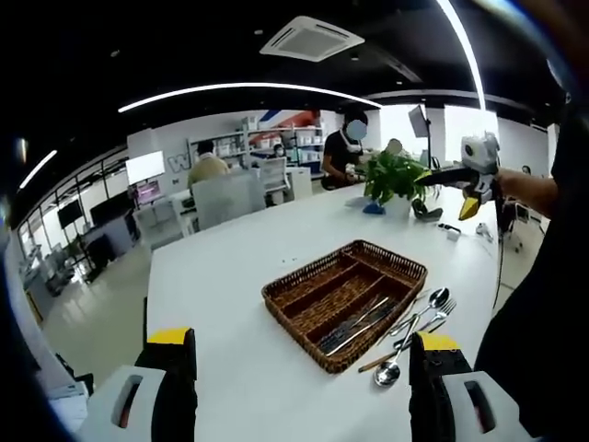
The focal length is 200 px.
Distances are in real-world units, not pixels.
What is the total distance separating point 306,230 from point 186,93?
15.526ft

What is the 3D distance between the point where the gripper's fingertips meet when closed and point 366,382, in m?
0.256

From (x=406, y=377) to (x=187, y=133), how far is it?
5009 millimetres

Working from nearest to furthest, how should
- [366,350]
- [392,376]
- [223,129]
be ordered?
[392,376] < [366,350] < [223,129]

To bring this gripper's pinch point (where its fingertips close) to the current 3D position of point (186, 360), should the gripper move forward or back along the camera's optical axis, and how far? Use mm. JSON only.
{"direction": "back", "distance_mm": 57}

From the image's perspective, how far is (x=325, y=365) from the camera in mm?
280

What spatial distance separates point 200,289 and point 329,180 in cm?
157.9

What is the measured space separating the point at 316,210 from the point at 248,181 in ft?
1.738

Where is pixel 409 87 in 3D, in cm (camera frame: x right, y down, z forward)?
(244.9, -359.1, 301.5)

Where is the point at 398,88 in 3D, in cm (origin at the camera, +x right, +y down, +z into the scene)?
(224.2, -363.1, 322.7)

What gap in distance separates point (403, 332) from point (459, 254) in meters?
0.429

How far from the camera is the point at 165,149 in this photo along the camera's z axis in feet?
10.480

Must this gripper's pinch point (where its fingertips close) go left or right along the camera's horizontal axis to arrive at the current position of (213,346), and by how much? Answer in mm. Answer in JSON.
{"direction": "left", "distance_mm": 195}

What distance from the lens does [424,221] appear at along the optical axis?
0.808 meters

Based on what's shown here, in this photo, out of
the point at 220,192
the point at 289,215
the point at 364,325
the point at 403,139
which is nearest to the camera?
the point at 364,325

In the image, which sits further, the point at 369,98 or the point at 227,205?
the point at 369,98

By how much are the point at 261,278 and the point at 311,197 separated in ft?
2.816

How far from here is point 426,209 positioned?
849mm

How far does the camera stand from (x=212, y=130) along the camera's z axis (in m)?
3.639

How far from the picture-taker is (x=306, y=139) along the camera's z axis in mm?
4873

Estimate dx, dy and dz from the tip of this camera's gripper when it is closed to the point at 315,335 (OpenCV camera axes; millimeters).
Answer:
(20, 130, 212)

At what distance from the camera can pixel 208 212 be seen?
3.698ft

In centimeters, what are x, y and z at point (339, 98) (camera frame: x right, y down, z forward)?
(98.7, -417.0, 461.0)

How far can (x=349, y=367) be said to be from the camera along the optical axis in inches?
11.31

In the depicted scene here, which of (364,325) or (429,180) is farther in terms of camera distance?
(364,325)

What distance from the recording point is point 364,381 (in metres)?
0.257
